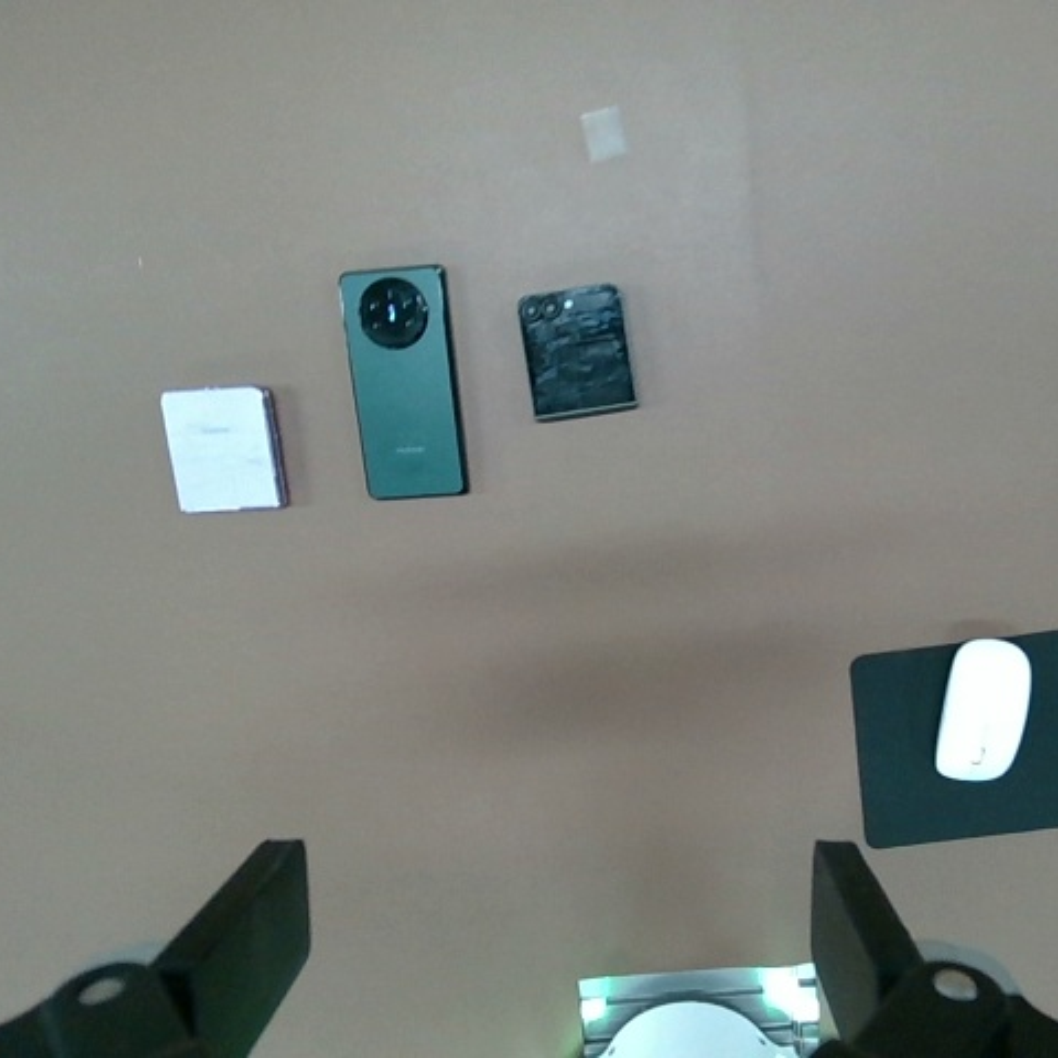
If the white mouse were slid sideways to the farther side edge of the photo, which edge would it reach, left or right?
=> Left
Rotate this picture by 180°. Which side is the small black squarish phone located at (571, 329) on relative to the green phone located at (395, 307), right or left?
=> Left
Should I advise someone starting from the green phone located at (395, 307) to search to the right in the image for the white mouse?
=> Yes
